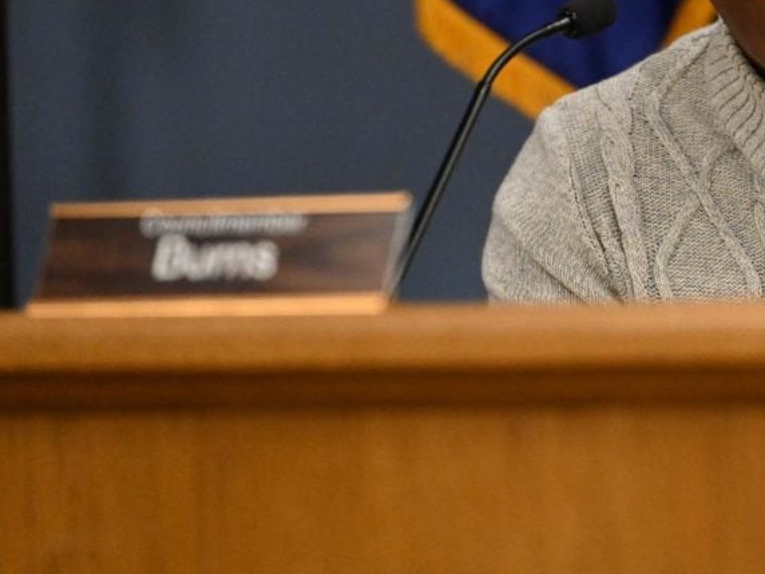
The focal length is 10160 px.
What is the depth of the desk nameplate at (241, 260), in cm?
504.0
